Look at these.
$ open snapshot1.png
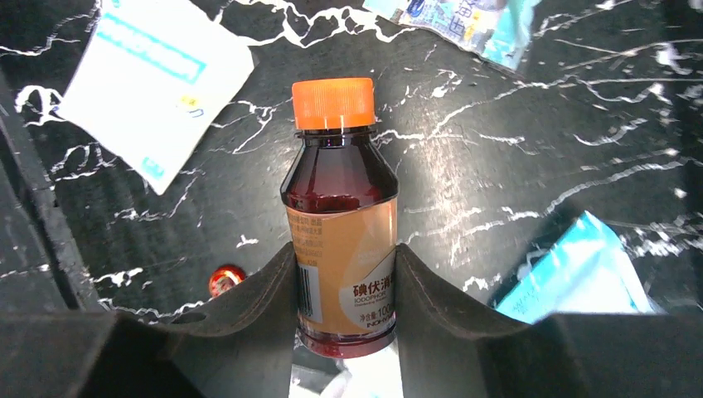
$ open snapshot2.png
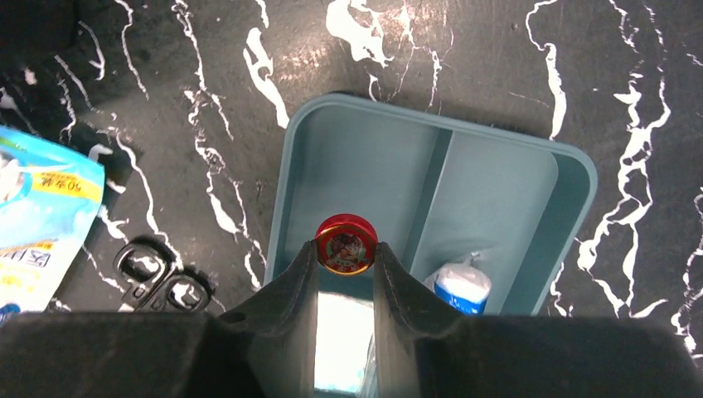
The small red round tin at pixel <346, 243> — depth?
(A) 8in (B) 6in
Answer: B
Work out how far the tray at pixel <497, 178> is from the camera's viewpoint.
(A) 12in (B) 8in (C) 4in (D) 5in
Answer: B
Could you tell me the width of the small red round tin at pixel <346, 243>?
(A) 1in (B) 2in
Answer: A
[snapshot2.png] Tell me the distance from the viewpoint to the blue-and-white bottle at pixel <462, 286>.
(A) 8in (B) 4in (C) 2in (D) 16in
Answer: A
